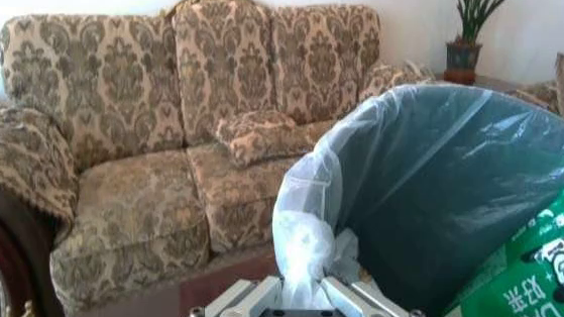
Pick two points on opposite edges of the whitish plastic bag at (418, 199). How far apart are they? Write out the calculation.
Real span ≈ 15.9 cm
Edges: (347, 117), (476, 265)
Span in pixels = √((476 - 347)² + (265 - 117)²) = 196 px
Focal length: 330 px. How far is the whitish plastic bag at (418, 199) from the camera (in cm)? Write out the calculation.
Distance from the camera = focal length × real span / span in pixels = 330 × 15.9 / 196 = 26.8 cm
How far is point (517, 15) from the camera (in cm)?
276.1
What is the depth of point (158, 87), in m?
1.67
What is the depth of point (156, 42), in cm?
165.1
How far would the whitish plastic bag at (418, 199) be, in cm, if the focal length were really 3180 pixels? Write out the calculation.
Distance from the camera = focal length × real span / span in pixels = 3180 × 15.9 / 196 = 258.0 cm
